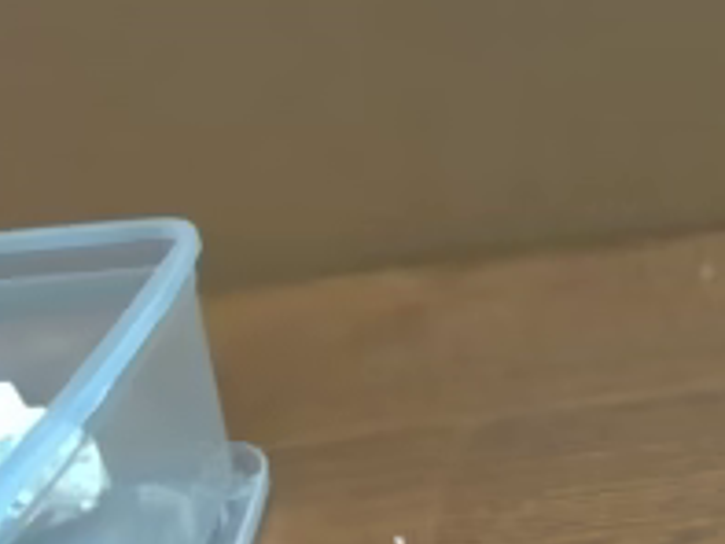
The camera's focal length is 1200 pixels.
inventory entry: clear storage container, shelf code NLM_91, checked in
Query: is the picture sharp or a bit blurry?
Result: a bit blurry
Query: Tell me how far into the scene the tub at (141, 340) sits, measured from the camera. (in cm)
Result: 34.7
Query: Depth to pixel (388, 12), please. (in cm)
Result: 57.5
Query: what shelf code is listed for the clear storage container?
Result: NLM_91
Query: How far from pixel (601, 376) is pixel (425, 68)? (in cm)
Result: 18.3
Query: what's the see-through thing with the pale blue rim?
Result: it's a clear plastic container with an open top.
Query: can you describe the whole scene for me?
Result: an open, clear plastic container sits at the left on a brown wooden surface, with something whitish inside it. a flat, clear piece that looks like a lid is by its base. behind it is a plain brown background, and the rest of the surface is mostly empty.
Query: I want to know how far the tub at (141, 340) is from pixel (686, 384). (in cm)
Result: 22.5
